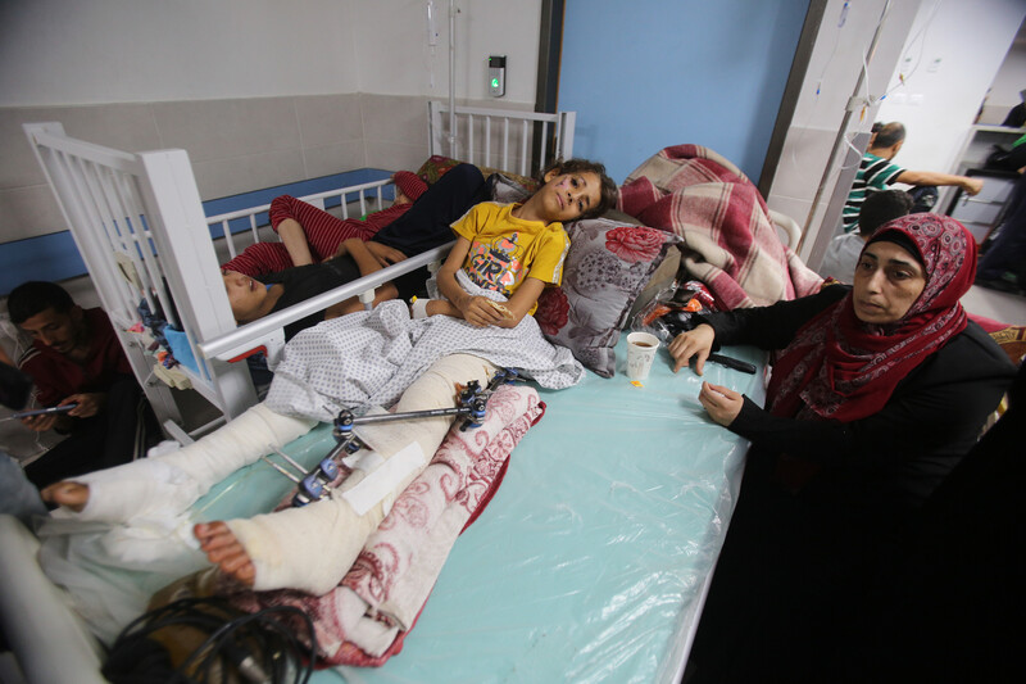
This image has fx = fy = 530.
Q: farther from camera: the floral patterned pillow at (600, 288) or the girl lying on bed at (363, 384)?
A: The floral patterned pillow lies farther out.
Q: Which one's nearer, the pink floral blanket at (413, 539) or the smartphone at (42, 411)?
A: the pink floral blanket
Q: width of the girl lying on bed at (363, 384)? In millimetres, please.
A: Around 361 millimetres across.
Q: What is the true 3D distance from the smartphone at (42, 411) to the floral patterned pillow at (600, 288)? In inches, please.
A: ~51.2 inches
